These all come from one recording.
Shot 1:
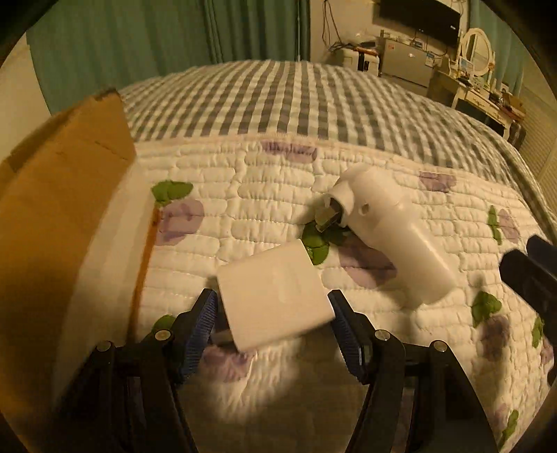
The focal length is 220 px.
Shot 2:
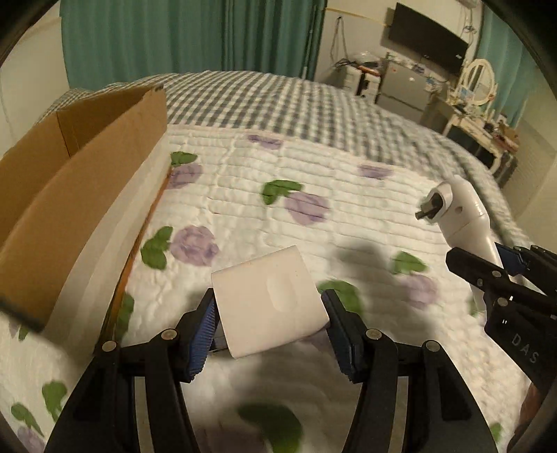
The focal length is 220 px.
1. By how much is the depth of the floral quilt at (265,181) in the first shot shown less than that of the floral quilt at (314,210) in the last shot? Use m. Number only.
0.053
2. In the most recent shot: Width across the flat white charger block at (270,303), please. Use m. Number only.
0.048
